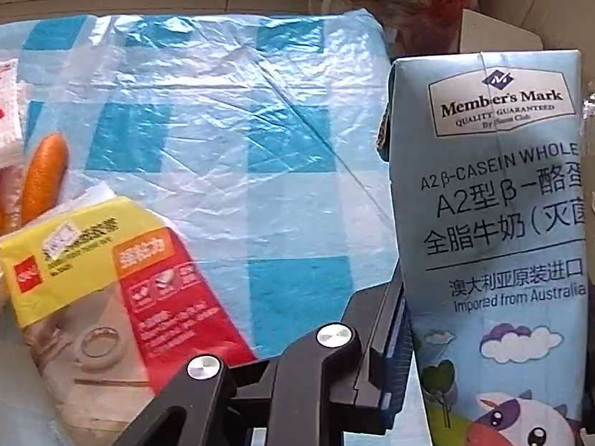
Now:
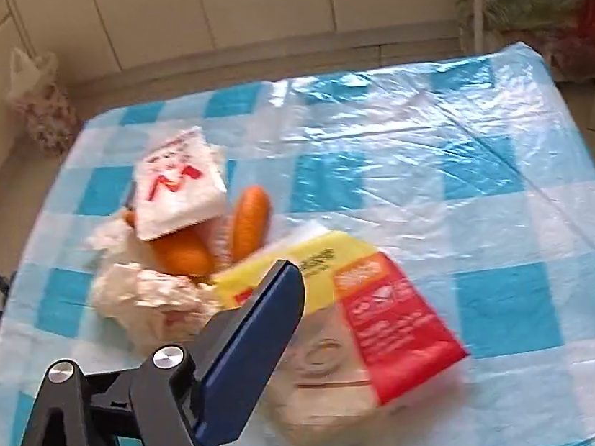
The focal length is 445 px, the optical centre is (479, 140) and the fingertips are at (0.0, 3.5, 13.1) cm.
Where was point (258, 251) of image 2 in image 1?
[48, 213]
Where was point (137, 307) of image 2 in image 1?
out of view
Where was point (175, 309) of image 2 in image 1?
out of view
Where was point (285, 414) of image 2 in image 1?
[66, 413]
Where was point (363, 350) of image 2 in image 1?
[143, 344]
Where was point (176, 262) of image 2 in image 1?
out of view
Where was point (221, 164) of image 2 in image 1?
[24, 105]
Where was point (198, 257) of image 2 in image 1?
out of view
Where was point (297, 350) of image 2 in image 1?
[75, 338]
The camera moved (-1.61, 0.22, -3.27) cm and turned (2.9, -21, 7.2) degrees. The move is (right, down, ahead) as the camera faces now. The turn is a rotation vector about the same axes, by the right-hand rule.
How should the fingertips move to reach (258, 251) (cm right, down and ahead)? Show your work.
Same point in image 1: (48, 213)
Lens distortion: too large to triangulate
Estimated depth ~ 25.5 cm
Right of the camera ~ -14.2 cm
Down from the camera ~ 7.1 cm
From the fingertips = (right, down, depth) - fingertips = (-14.2, 7.1, 25.5) - (0.0, 3.5, 13.1) = (-14.2, 3.6, 12.4) cm
If I closed now, would that point be between the fingertips? no
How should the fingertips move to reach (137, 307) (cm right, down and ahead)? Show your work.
Same point in image 1: out of view, so can't triangulate
Estimated depth ~ 16.5 cm
Right of the camera ~ -17.4 cm
Down from the camera ~ 8.5 cm
From the fingertips = (right, down, depth) - fingertips = (-17.4, 8.5, 16.5) - (0.0, 3.5, 13.1) = (-17.4, 5.0, 3.4) cm
If I closed now, would that point be between the fingertips? no
